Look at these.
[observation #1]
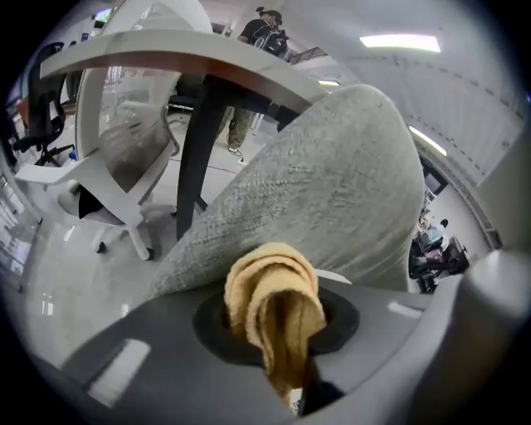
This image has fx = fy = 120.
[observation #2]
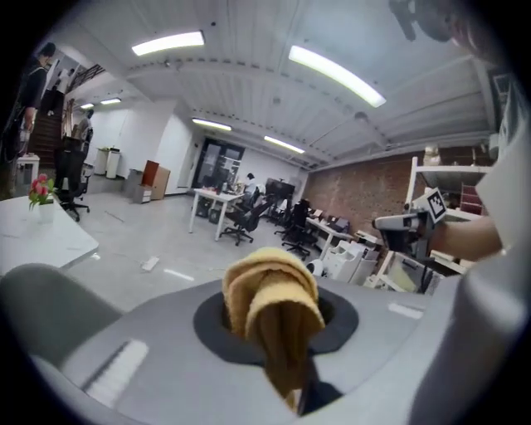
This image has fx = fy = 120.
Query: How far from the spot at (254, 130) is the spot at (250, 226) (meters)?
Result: 2.87 m
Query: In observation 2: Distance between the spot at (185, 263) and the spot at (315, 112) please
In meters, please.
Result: 3.31 m
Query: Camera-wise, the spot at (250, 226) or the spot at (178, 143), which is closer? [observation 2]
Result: The spot at (250, 226)
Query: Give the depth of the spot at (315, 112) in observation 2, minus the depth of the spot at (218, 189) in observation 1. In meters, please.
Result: 1.01 m
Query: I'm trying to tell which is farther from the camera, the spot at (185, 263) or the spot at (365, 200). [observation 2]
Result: The spot at (365, 200)
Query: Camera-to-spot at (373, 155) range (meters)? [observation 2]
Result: 2.06 m
